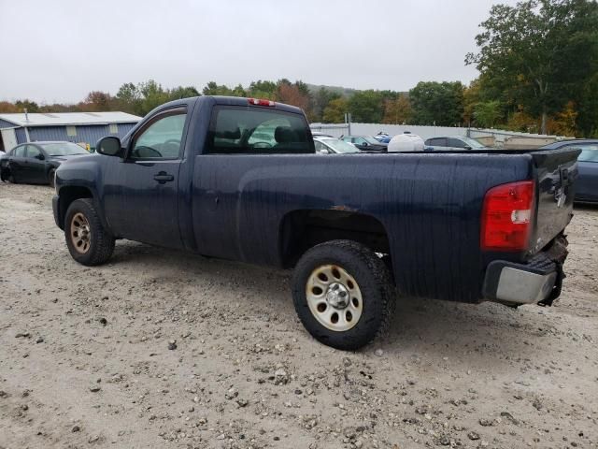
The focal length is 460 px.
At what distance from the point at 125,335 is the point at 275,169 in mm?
1766

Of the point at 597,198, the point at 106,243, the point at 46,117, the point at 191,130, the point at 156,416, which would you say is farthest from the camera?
the point at 46,117

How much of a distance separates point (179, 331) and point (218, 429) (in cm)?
134

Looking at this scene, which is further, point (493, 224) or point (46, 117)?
point (46, 117)

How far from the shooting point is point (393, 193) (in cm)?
289

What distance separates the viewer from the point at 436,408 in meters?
2.68

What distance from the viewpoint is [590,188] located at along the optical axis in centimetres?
945

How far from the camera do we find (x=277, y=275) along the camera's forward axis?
16.8ft

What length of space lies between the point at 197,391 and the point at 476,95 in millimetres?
75990

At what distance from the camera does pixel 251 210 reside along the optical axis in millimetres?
3574

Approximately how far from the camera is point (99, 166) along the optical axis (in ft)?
16.5

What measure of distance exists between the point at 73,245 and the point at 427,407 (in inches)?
178

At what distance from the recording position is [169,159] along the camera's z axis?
4266mm

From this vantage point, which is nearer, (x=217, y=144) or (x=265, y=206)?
(x=265, y=206)

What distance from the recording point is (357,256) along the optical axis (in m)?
3.13

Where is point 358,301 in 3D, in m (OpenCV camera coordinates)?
(0.41, 0.54, 3.18)

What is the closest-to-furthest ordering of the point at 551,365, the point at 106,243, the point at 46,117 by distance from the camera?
the point at 551,365 < the point at 106,243 < the point at 46,117

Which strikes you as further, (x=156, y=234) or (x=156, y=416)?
(x=156, y=234)

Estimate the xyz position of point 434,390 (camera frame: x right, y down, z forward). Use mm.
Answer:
(852, 1039, 2859)

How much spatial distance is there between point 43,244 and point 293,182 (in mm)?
5041

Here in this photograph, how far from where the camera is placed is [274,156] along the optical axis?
3.46 meters

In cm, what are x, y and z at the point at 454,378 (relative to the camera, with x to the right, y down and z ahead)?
(102, 101, 300)

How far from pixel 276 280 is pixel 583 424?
10.1ft
